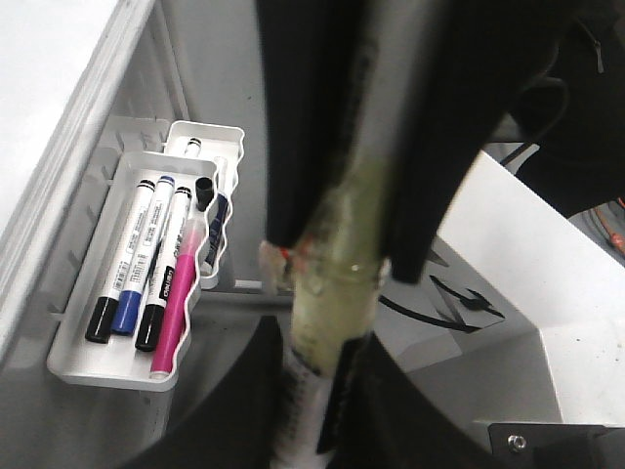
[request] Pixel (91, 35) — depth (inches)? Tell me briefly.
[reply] Roughly 11 inches.
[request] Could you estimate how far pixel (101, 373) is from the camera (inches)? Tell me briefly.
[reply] Roughly 13 inches from the viewpoint.
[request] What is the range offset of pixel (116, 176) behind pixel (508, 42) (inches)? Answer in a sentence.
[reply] Pixel (116, 176) is farther by 14 inches.
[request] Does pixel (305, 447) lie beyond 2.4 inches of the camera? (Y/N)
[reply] Y
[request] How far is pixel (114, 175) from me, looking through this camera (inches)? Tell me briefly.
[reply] Depth: 16 inches.
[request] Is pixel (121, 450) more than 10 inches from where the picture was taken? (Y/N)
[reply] Y
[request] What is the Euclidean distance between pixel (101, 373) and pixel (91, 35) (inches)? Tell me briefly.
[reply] Around 9 inches.
